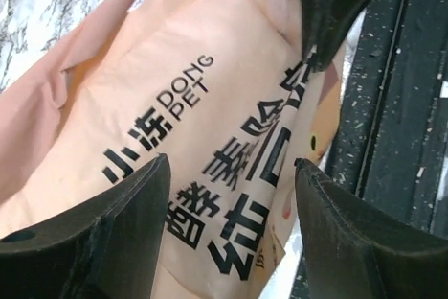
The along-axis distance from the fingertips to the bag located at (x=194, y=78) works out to 0.037 metres.
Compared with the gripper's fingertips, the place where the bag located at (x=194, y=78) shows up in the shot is higher.
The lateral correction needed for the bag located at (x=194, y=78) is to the left.
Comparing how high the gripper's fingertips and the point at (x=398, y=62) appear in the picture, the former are lower.
